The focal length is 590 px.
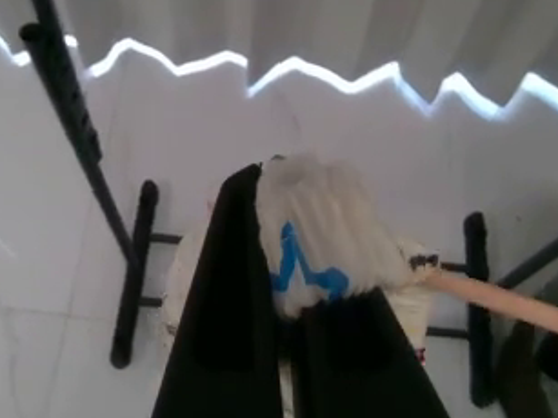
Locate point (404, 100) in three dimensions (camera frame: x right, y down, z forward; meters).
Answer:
(0.300, -0.262, 1.466)

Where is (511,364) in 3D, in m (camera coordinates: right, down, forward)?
(0.425, 0.286, 1.140)

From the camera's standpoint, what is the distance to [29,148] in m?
1.31

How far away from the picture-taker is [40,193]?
50.13 inches

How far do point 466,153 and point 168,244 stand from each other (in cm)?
72.2

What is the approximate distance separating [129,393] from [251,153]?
58.2 cm

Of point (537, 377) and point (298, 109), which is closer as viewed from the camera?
point (537, 377)

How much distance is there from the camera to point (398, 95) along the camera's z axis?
1469 mm

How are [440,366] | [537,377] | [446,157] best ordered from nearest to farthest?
[537,377]
[440,366]
[446,157]

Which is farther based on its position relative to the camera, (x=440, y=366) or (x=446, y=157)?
(x=446, y=157)

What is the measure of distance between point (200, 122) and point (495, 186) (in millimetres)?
690

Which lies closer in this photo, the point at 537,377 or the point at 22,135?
the point at 537,377

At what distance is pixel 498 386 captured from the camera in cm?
118.5

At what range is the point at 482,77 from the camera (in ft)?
4.83

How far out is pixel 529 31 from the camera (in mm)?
1327

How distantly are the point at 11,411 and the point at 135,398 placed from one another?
9.29 inches

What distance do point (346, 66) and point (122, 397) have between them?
0.91 metres

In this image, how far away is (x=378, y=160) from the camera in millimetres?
1395

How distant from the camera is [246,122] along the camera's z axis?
139.8 centimetres

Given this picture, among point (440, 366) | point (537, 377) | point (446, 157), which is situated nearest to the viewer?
point (537, 377)

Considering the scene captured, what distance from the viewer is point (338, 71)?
4.808ft

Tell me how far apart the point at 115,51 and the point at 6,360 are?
771 mm

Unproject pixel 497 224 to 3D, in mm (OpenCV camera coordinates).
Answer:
(478, 34, 1361)
